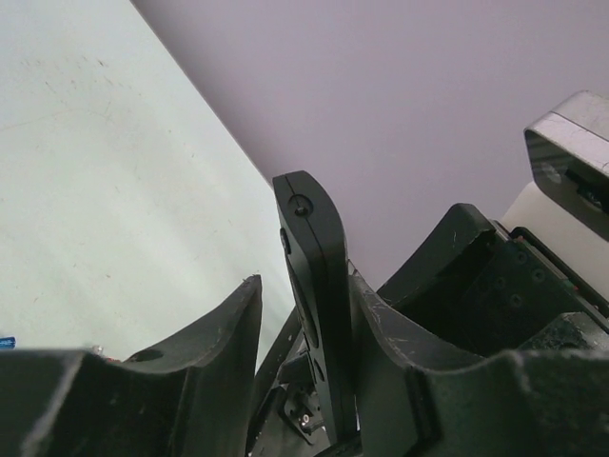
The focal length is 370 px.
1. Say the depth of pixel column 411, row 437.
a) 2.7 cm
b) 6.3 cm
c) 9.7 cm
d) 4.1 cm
b) 6.3 cm
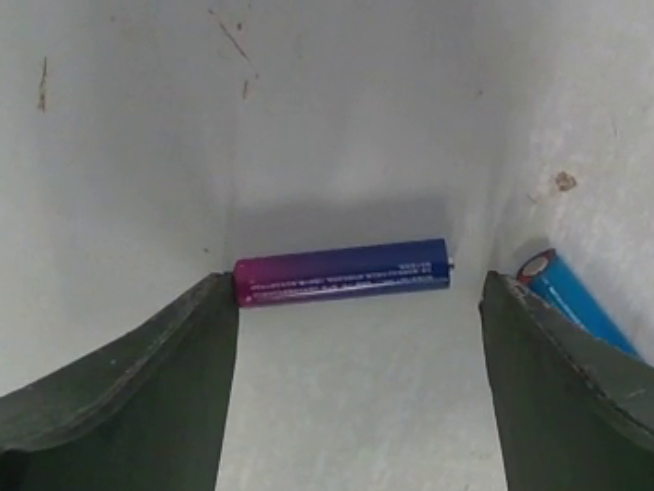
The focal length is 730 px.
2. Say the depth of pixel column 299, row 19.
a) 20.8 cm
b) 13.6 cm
b) 13.6 cm
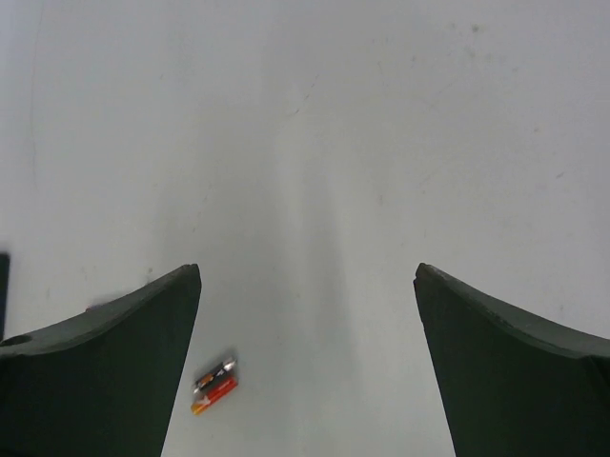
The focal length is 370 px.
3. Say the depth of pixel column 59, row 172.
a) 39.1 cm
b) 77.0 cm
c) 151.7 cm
a) 39.1 cm
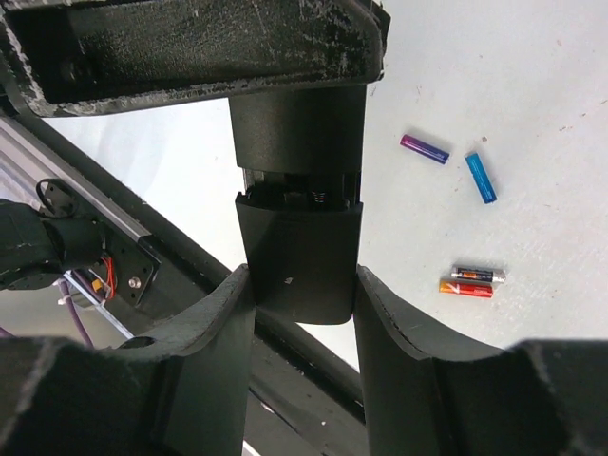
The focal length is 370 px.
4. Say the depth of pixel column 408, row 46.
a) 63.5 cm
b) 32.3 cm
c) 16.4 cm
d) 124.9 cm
b) 32.3 cm
